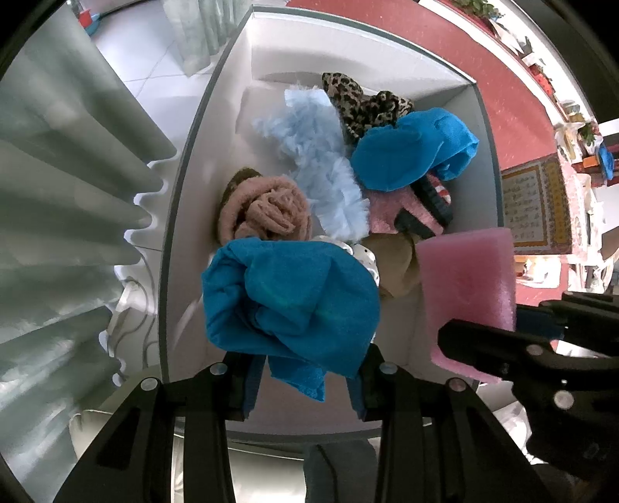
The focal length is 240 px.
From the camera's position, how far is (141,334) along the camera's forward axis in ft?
2.181

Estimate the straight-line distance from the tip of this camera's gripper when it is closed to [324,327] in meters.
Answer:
0.060

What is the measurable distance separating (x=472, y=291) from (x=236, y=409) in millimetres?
94

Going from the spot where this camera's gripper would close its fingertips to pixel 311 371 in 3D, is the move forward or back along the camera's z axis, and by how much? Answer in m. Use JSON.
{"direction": "back", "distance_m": 0.044}

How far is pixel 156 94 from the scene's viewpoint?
63.8 cm

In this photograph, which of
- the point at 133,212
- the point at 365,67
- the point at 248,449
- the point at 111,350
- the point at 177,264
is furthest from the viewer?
the point at 111,350

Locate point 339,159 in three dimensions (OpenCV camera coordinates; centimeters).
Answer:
(2.5, -7.2, 15.2)

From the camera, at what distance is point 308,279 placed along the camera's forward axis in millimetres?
74

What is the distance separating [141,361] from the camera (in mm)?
664

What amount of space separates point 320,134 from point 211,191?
0.281 feet

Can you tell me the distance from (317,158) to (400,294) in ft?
0.376

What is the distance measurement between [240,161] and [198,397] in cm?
17.8

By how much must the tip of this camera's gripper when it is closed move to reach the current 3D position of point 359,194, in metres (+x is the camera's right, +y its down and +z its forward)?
(0.039, -0.083, 0.028)

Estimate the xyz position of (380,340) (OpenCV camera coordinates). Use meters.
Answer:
(0.070, 0.070, 0.204)

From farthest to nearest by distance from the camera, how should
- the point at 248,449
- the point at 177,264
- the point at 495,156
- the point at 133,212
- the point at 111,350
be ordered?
the point at 111,350 > the point at 133,212 > the point at 248,449 > the point at 495,156 > the point at 177,264

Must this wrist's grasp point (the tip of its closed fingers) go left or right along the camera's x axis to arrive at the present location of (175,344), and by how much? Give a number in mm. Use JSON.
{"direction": "left", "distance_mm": 63}

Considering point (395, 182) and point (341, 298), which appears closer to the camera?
point (341, 298)

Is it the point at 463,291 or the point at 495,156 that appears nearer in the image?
the point at 463,291

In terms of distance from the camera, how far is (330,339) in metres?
0.072

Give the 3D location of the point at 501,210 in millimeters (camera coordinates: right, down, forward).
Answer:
(139, -38, 122)

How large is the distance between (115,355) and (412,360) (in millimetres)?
961

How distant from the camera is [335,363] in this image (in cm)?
7.2

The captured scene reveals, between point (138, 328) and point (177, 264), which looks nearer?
point (177, 264)

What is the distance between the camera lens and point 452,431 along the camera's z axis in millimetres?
45

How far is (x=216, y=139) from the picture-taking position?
128 millimetres

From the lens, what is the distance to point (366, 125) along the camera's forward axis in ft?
0.573

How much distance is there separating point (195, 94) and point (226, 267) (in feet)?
3.123
